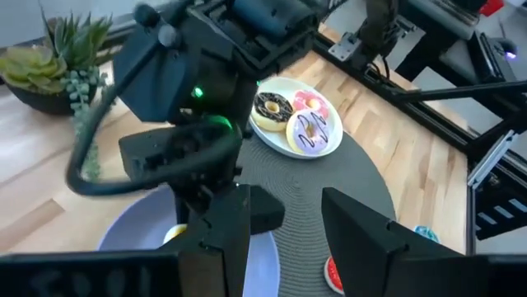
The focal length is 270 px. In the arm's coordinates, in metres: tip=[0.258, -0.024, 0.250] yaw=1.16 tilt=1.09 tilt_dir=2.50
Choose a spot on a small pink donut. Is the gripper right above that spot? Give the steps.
Small pink donut: pixel (308, 100)
Where the gripper would land: below the picture
Error right in the picture ≈ 0.156 m
Error up in the picture ≈ 0.342 m
Picture right, in the arm's axes = (cos(yaw), sin(yaw)) = (cos(1.16), sin(1.16)) = (0.399, 0.917)
Picture up, in the arm's axes = (-sin(yaw), cos(yaw)) = (-0.917, 0.399)
Move = error right · picture right + error up · picture up = 0.156 · (0.399, 0.917) + 0.342 · (-0.917, 0.399) = (-0.251, 0.280) m
Target = tip + move = (0.258, -0.024) + (-0.251, 0.280) = (0.007, 0.256) m
Length of the move = √((-0.251)² + 0.280²) = 0.376 m
Lined up (within 0.02 m)? 0.376 ≥ 0.02, so no
